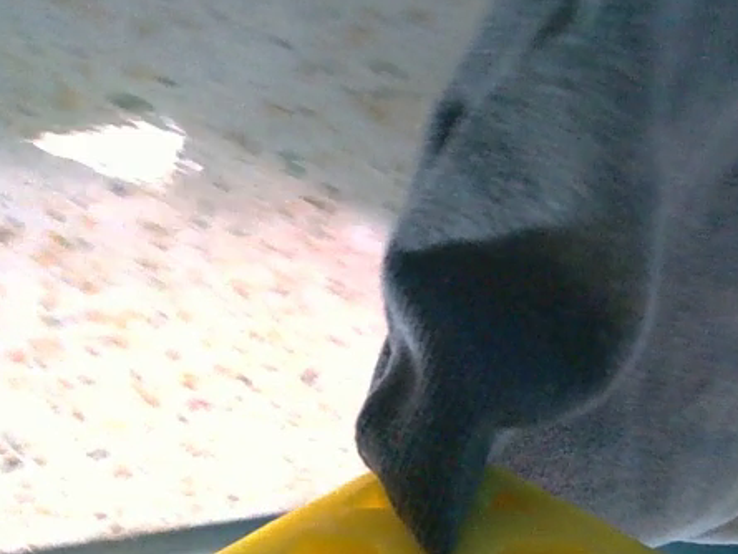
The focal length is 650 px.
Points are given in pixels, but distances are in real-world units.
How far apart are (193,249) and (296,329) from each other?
3.8 cm

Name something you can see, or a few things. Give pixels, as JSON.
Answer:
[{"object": "t-shirt", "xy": [631, 251]}]

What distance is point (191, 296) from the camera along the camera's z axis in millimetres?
119

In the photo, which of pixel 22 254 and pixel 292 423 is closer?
pixel 22 254

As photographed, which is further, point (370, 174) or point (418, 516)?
point (370, 174)

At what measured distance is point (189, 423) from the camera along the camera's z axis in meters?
0.149

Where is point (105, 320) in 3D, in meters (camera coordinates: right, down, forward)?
(-0.044, 0.007, 0.113)

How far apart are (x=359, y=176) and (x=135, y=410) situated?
66mm

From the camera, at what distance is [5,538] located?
0.480 feet

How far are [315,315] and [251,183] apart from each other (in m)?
0.044

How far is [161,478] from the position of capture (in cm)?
16.1

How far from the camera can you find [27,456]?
129 millimetres

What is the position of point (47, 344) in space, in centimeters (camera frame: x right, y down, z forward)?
(-5.2, 1.1, 11.1)

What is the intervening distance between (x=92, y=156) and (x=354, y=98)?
0.129 ft

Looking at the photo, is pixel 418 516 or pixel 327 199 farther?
pixel 327 199

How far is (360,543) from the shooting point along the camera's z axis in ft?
0.234

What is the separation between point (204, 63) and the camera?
0.087 metres

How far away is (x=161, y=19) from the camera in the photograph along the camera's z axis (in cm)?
8.0
